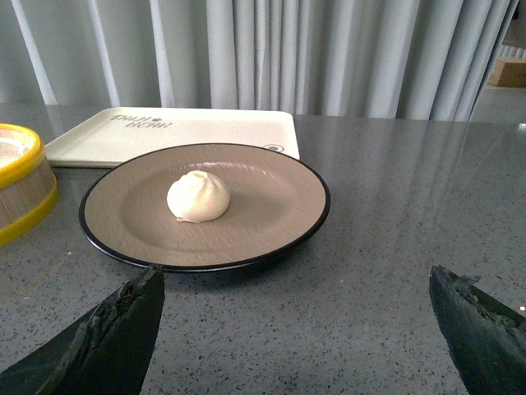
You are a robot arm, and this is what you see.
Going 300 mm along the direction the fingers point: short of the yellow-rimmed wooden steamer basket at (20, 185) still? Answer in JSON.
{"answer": false}
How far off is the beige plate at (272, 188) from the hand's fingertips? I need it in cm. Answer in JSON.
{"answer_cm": 25.0}
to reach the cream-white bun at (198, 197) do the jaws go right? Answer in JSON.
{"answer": false}
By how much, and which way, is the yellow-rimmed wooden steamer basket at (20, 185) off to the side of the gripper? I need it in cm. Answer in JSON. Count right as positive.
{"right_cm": -24.2}
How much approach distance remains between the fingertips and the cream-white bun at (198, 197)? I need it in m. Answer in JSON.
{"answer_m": 0.174}
